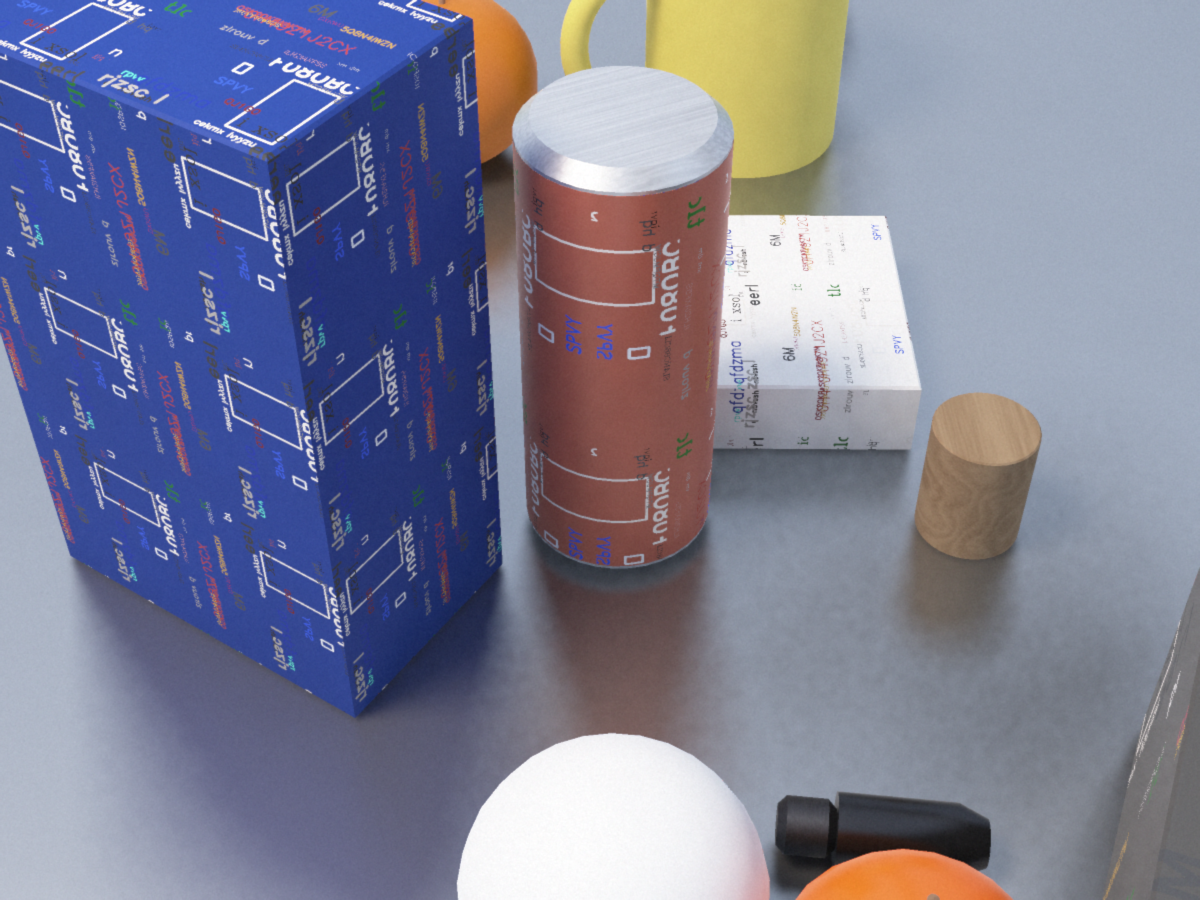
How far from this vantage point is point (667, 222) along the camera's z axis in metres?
0.387

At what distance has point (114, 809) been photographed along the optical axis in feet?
1.351

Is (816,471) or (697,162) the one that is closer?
(697,162)

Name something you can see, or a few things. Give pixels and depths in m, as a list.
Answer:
- can (620, 308): 0.402 m
- cylinder (977, 475): 0.451 m

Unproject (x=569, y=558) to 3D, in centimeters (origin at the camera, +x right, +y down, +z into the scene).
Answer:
(-0.9, 3.1, 47.4)

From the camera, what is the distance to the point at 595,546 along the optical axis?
1.511ft

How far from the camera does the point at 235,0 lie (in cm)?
35.9

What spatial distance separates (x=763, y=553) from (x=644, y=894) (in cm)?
16.5

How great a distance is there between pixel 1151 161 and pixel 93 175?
417mm

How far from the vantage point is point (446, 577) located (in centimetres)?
44.5

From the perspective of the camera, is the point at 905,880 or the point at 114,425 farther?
the point at 114,425

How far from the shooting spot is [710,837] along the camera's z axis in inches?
13.22

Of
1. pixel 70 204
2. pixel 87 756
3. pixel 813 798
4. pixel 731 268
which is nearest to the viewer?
pixel 70 204

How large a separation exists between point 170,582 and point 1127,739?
0.834 feet

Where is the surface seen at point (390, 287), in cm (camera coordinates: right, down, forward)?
(-4.6, -3.6, 36.7)

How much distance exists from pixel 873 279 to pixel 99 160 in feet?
0.861

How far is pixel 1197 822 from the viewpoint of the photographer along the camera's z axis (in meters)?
0.296

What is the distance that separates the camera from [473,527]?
1.466 feet
